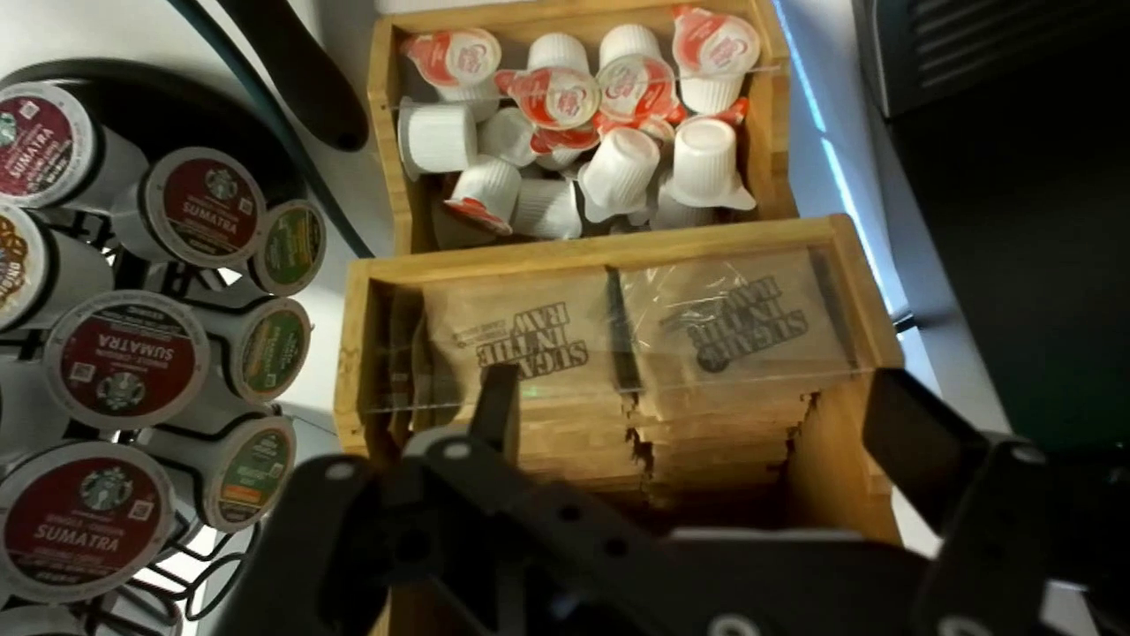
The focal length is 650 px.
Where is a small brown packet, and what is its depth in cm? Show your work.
Location: (739, 332)
Endpoints: (634, 347), (842, 318)
Span in pixels = √((842 - 634)² + (347 - 318)²) = 210 px
True span ≈ 6.7 cm
Depth = focal length × true span / span in pixels = 650 × 6.7 / 210 = 20.7 cm
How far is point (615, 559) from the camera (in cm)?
8.2
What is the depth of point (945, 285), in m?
0.277
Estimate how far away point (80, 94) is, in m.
0.280
